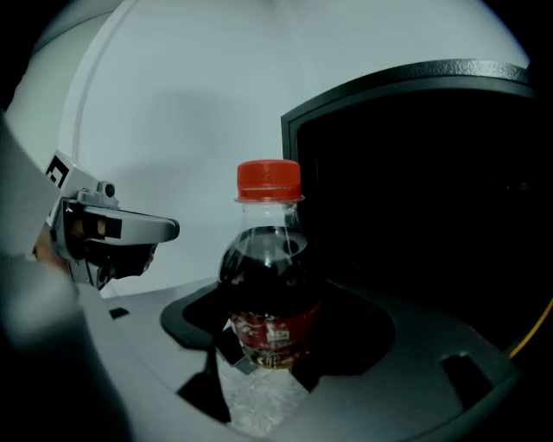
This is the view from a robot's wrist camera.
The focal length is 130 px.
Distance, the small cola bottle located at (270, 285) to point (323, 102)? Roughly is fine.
20 centimeters.
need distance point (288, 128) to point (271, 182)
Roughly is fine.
18 centimeters.
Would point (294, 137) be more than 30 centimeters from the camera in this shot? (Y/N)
N.
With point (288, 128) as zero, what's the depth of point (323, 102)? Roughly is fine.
-6 centimeters.
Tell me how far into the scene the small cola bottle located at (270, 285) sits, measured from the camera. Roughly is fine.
6 centimeters.
